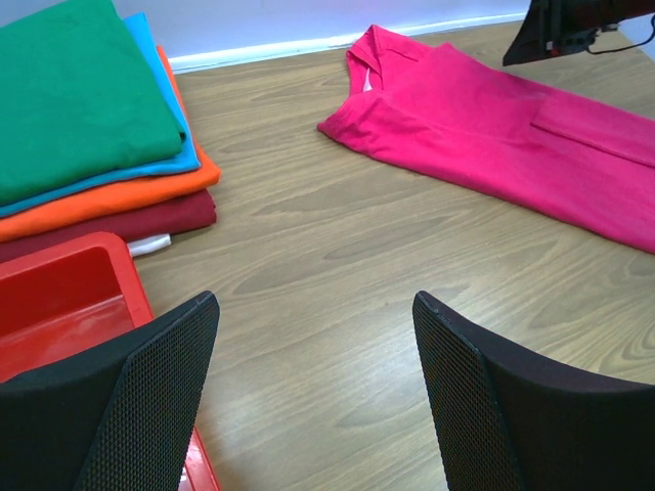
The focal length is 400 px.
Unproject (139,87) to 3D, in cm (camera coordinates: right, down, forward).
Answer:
(-17.5, -14.9, 36.4)

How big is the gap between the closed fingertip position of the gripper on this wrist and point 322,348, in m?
0.223

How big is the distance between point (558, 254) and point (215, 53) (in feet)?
1.635

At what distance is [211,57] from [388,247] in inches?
13.79

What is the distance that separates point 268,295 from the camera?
0.379m

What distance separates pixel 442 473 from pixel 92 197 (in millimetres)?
369

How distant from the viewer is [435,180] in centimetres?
47.7

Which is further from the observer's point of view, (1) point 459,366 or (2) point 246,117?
(2) point 246,117

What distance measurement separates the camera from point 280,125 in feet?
1.596

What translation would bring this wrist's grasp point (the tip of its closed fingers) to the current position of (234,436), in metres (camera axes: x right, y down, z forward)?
(-0.070, 0.129, 0.168)

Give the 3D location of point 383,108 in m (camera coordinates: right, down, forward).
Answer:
(0.063, -0.168, 0.476)

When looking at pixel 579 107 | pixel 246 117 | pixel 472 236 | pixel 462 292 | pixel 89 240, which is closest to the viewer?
pixel 89 240

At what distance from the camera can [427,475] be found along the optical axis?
0.323 meters

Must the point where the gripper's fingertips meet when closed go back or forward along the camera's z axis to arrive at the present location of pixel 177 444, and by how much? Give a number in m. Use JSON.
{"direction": "back", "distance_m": 0.037}

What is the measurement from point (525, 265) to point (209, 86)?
434 mm

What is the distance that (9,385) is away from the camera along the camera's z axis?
0.067 metres

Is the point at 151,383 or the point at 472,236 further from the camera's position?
the point at 472,236

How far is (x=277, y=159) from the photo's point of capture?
0.460 m

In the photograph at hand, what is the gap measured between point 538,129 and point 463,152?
0.454 ft

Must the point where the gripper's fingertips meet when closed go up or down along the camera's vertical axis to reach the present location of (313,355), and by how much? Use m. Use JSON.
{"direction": "down", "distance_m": 0.075}

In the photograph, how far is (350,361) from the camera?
35.9 cm

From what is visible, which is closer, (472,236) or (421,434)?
(421,434)

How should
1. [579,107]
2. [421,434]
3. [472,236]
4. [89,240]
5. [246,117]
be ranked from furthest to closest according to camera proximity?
1. [579,107]
2. [246,117]
3. [472,236]
4. [421,434]
5. [89,240]

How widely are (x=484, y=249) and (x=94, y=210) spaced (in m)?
0.384

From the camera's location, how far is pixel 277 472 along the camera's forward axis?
30.9 centimetres

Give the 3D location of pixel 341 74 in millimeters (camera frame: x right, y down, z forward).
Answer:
(15, -242, 548)

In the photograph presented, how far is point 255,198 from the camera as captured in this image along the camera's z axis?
0.430 metres
